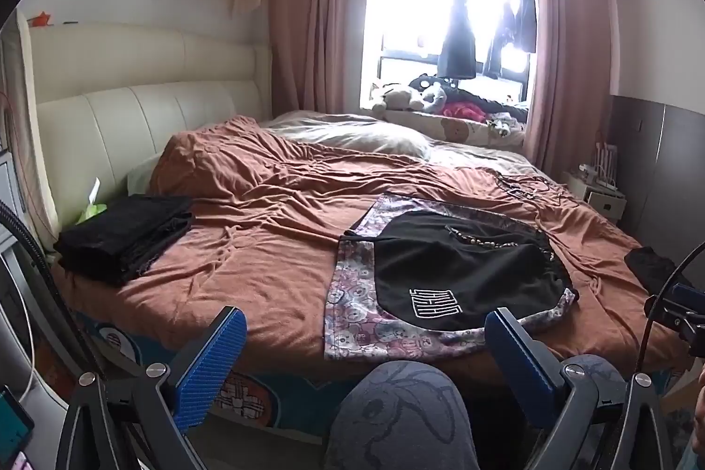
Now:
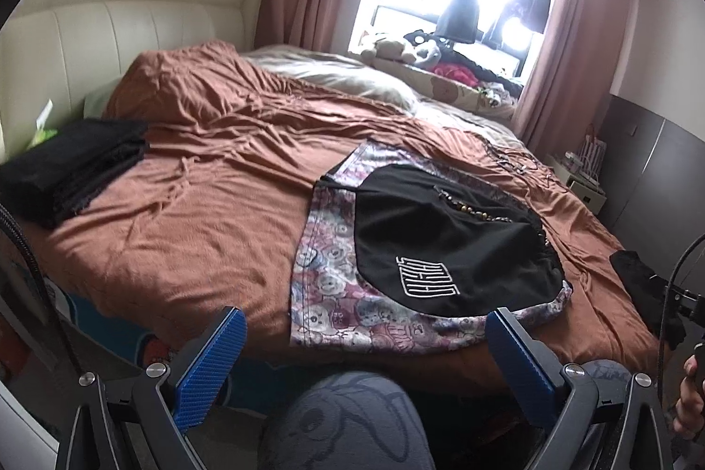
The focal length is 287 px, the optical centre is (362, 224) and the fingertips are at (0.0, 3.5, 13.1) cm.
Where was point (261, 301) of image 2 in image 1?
[301, 330]
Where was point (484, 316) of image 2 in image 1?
[484, 324]
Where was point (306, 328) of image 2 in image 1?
[336, 346]
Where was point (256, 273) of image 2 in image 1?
[297, 311]
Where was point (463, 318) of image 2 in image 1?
[465, 330]
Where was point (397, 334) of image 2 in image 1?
[409, 346]
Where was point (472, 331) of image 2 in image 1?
[474, 340]
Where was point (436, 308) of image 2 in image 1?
[442, 325]
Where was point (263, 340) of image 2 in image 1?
[304, 358]
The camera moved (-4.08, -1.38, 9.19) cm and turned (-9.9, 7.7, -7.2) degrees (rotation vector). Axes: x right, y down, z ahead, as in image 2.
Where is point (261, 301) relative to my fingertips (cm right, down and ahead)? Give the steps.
Match in image 1: (301, 330)
Lens distortion: too large to triangulate
Depth ≈ 28.8 cm
Right of the camera ≈ -10.9 cm
Down from the camera ≈ 8.2 cm
Offset = (right, down, depth) - fingertips = (-10.9, 8.2, 28.8) - (0.0, 3.5, 13.1) = (-10.9, 4.7, 15.7) cm
Would the fingertips close on that exact spot? no
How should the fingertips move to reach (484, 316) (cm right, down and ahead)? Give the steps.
Match in image 1: (484, 324)
Lens distortion: significant, but it mostly cancels in the depth
Corrected for the turn = (484, 324) rotated by (9.9, -7.7, 7.2) degrees = (427, 279)
Shift in x = 427 - 484 = -57 px
Pixels from centre = 427 - 362 = 65 px
Depth = (focal length · move right - pixels from centre · move ahead) / shift = (287 · (-4.08) - 65 · 9.19) / (-57) = (-1170.96 - 597.35) / (-57) = -1768.31 / (-57) = 31.0 cm
Right of the camera ≈ 14.7 cm
Down from the camera ≈ 11.0 cm
Offset = (right, down, depth) - fingertips = (14.7, 11.0, 31.0) - (0.0, 3.5, 13.1) = (14.7, 7.5, 17.9) cm
Would the fingertips close on that exact spot? no
